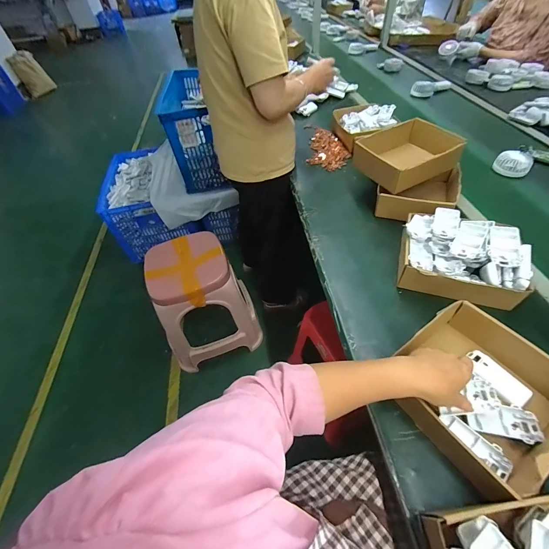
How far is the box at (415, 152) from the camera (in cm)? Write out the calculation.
Edge pixels: (363, 174), (453, 133)
True span ~ 26.5 cm
Apparent span = sqrt((453 - 363)**2 + (174 - 133)**2) = 99 px
Focal length ~ 280 px
Distance from the camera = focal length * true span / apparent span = 280 * 26.5 / 99 = 74.9 cm
